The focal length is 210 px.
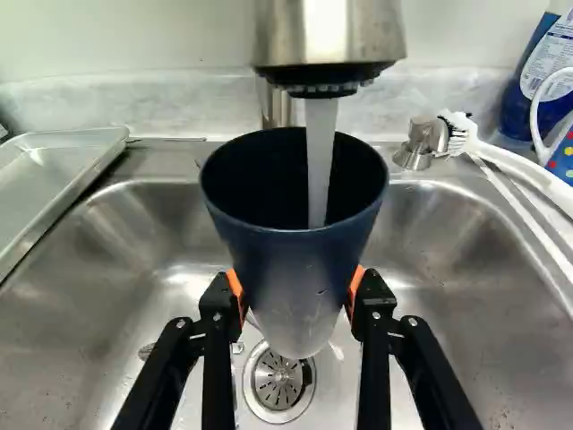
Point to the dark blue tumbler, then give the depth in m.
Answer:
[295,269], 0.074 m

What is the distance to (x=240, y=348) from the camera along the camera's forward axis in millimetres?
356

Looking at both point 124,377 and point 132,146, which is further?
point 132,146

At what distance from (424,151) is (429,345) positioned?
0.280 meters

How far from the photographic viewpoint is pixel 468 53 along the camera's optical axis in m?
0.305

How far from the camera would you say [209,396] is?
8.5cm

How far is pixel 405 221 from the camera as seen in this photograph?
1.070 ft

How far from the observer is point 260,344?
0.358m

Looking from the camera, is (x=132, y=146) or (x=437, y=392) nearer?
(x=437, y=392)

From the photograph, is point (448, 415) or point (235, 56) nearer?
point (448, 415)

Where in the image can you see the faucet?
[328,31]

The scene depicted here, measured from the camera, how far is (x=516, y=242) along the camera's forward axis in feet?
0.774

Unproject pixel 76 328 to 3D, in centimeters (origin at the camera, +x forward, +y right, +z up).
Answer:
(26.9, -28.4, -13.7)

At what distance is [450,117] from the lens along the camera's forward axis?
12.08 inches

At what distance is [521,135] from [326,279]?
416mm

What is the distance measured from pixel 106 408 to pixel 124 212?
27.6 cm

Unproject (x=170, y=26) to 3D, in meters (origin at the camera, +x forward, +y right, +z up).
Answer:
(0.291, -0.174, 0.276)

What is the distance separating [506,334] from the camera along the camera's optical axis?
23.5cm

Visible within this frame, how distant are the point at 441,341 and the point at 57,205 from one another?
1.802ft
